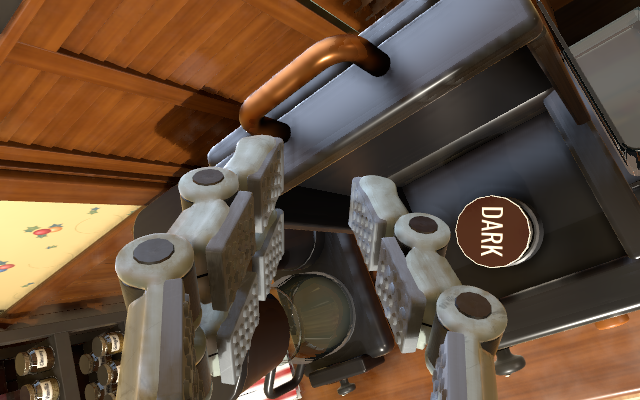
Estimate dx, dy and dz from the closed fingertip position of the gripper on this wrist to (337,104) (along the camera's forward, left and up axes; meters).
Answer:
(0.054, -0.008, 0.045)

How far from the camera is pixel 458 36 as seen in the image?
170 millimetres

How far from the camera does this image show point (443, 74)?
0.17 metres

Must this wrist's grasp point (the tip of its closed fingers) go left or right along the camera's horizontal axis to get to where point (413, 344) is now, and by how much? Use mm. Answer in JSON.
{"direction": "right", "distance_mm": 23}

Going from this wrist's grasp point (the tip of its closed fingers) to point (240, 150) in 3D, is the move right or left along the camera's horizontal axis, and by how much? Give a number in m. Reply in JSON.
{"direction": "left", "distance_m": 0.022}

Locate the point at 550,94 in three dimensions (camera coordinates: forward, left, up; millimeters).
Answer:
(320, -160, 73)

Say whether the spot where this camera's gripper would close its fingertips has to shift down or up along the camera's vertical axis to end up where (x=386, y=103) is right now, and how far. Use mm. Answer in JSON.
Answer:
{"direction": "up", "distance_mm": 43}

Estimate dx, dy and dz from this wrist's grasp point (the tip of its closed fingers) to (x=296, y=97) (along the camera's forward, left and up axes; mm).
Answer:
(70, 10, 52)

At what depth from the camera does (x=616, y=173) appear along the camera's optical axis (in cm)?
29.6

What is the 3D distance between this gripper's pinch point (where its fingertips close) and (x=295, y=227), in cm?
14.0

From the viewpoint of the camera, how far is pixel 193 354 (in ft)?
0.29

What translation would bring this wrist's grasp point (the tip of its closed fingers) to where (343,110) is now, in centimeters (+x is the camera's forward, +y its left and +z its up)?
(5.1, -1.1, 4.2)

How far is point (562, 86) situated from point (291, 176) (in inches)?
5.12

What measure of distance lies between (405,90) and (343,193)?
165 mm

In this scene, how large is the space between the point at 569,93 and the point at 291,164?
137 millimetres

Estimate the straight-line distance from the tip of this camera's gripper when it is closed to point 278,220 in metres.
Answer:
0.01

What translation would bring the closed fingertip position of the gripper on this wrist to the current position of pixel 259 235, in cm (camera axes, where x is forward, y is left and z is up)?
(-0.6, 1.7, -0.7)

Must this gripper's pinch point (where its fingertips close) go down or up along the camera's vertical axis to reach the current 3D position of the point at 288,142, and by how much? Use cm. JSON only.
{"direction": "up", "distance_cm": 3.1}

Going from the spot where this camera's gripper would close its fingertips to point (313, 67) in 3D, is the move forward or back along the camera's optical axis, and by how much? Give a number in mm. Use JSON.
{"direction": "forward", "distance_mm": 24}

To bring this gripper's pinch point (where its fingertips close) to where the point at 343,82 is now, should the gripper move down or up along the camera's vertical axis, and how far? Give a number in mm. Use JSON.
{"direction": "up", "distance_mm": 55}
